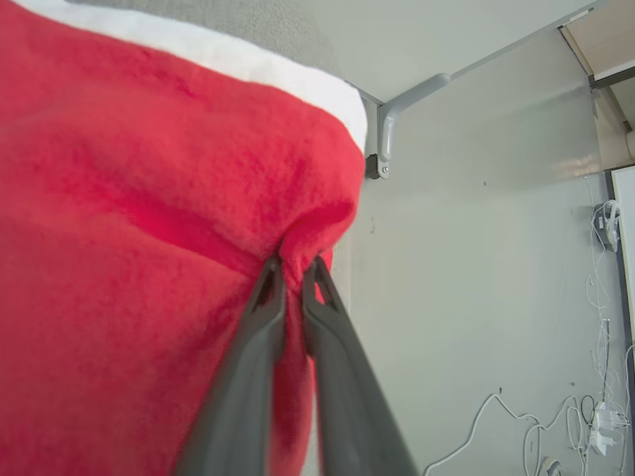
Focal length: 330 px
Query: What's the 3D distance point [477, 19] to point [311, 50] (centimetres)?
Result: Close to 51.0 cm.
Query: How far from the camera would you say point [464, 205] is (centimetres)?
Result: Roughly 119.9 cm.
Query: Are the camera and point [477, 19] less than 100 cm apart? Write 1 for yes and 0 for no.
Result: 1
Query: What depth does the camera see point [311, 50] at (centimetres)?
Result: 30.8 cm or so.
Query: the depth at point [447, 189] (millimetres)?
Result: The depth is 1144 mm.
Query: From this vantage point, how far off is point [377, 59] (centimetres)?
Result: Close to 74.4 cm.
